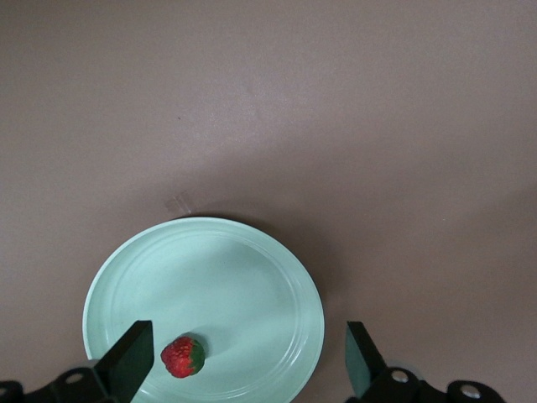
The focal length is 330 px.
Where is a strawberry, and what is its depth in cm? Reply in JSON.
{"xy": [183, 356], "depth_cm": 26.8}
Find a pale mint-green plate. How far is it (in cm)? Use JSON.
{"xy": [213, 279], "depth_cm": 28.2}
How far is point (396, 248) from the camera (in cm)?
29.2
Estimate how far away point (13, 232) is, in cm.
27.2
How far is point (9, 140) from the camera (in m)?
0.259
